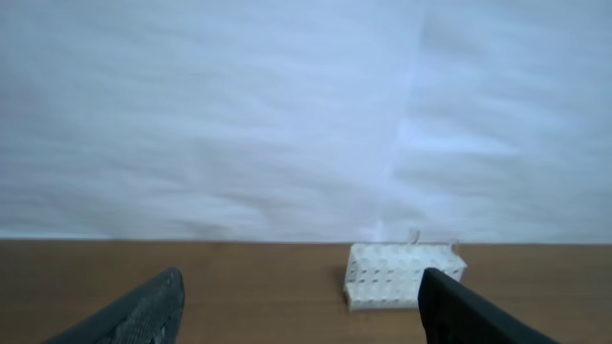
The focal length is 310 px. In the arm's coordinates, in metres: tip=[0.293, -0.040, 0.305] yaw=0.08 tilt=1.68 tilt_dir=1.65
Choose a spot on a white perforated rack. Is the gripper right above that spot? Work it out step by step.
White perforated rack: pixel (387, 266)
Spot straight below the gripper: below the picture
Offset right in the picture ≈ 0.149 m
Offset up in the picture ≈ 0.323 m
Picture right, in the arm's axes = (cos(yaw), sin(yaw)) = (cos(0.08), sin(0.08)) = (0.997, 0.080)
Picture up, in the arm's axes = (-sin(yaw), cos(yaw)) = (-0.080, 0.997)
Move = offset right × picture right + offset up × picture up = 0.149 × (0.997, 0.080) + 0.323 × (-0.080, 0.997) = (0.123, 0.334) m
New position = tip + move = (0.293, -0.040) + (0.123, 0.334) = (0.416, 0.294) m
Length of the move = √(0.123² + 0.334²) = 0.356 m
Lined up (within 0.02 m)? 0.356 ≥ 0.02, so no
